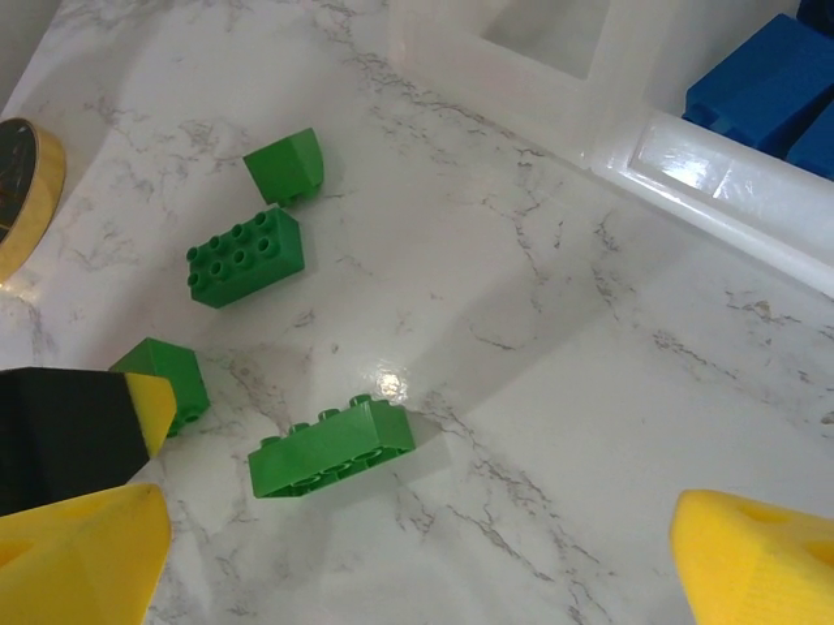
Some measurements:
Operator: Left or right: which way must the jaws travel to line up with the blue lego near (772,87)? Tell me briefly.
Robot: It's right for the blue lego near (772,87).
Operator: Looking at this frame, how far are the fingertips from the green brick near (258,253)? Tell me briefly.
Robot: Around 7.9 in, I'd say.
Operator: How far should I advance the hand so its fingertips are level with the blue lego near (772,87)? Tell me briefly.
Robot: Something like 4.5 in.
